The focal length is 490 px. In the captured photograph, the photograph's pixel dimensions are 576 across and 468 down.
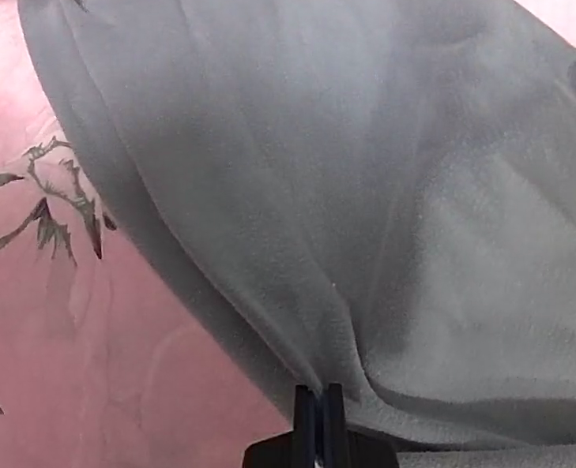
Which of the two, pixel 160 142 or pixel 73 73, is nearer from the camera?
pixel 160 142

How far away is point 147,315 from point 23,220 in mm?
70

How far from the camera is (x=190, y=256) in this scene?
16.1cm

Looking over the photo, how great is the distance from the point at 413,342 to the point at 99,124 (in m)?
0.147

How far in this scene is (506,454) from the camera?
133mm

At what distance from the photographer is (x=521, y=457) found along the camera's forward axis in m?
0.131

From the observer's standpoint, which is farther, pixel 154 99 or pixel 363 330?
pixel 154 99

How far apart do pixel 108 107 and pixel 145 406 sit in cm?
11.9

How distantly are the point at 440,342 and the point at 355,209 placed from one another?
0.170 ft

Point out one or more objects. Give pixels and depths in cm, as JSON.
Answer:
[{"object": "pants", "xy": [367, 141], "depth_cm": 17.1}]

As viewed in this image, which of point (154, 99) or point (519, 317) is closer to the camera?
point (519, 317)

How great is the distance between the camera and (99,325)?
0.519 ft

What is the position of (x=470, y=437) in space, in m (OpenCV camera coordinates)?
(0.057, 0.063, 0.136)

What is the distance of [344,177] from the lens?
0.547 ft

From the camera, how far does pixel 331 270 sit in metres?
0.153

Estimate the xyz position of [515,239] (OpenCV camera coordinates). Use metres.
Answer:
(0.075, 0.001, 0.149)

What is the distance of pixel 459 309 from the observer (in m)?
0.142

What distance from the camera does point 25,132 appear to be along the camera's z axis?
0.194 meters
